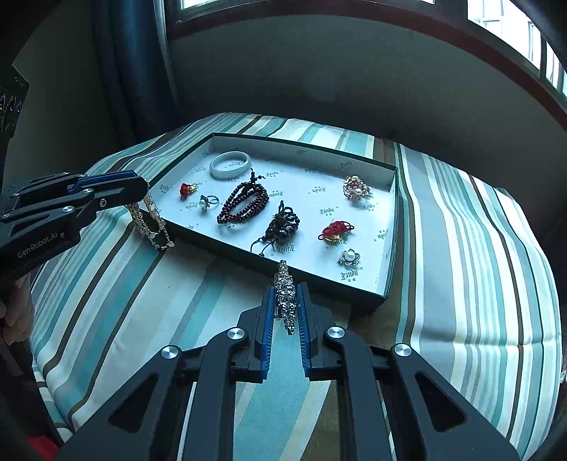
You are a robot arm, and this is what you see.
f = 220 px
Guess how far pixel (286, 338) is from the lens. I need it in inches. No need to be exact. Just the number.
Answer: 7
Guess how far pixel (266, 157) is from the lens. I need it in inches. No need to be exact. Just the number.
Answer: 14
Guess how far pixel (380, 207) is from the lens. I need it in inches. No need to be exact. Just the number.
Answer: 11
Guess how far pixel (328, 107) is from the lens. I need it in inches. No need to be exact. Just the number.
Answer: 26
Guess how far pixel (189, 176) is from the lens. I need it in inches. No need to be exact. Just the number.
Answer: 13
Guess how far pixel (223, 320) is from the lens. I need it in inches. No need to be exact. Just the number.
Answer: 7
